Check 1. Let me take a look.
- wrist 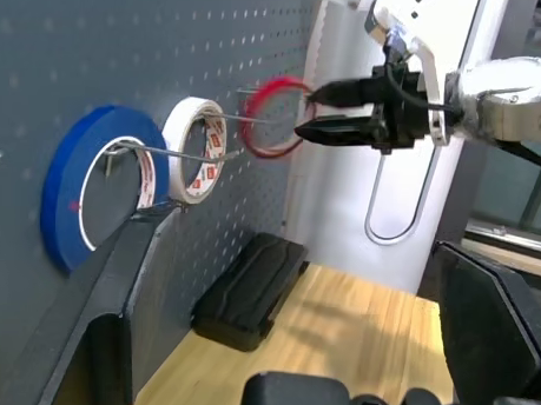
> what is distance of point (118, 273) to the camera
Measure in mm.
90
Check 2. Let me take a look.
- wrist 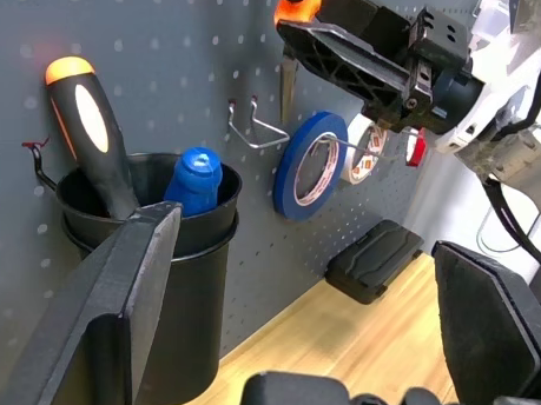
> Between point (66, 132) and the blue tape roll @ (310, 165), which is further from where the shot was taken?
blue tape roll @ (310, 165)
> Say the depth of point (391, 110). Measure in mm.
288
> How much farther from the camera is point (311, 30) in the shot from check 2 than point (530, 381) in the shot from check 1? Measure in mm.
192
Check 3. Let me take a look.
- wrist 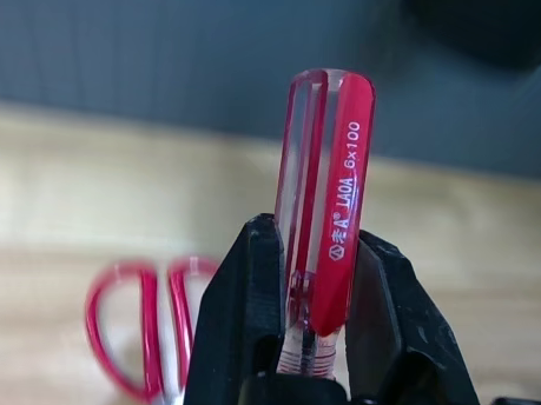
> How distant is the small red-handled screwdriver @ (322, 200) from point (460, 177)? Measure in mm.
346
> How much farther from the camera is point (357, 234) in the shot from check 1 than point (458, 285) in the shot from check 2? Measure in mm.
866
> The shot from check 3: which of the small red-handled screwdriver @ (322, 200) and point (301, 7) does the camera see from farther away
point (301, 7)
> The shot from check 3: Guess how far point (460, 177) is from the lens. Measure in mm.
412
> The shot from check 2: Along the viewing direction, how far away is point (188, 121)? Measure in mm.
321
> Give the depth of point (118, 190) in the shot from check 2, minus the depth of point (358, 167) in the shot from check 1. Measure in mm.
-684
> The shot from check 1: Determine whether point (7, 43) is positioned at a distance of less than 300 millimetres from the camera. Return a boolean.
True
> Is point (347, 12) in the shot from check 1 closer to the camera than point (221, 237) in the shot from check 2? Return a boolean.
False
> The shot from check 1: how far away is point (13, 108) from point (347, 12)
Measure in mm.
668
